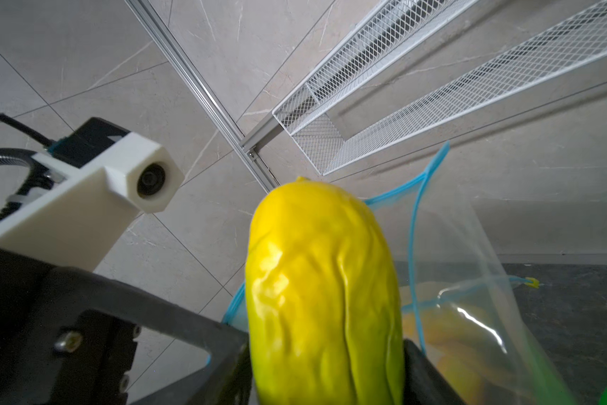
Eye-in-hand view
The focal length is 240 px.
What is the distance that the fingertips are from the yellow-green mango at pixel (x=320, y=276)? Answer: roughly 4.1 cm
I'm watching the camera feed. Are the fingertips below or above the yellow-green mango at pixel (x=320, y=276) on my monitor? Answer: below
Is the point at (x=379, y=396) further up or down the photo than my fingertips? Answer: down
